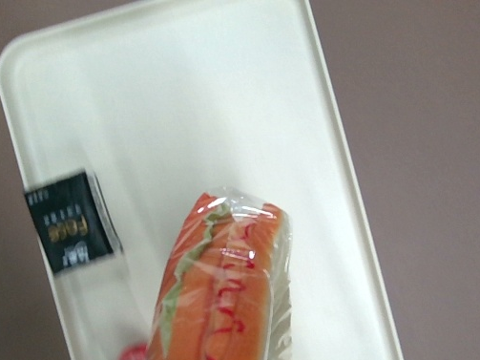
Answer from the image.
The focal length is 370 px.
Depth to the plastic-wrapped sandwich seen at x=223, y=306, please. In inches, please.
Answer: 4.4
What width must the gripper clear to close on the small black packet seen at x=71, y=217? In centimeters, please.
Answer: 5.4
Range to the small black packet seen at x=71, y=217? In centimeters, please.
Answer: 28.6
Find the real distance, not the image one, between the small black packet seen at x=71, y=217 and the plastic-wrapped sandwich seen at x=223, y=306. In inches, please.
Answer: 8.6
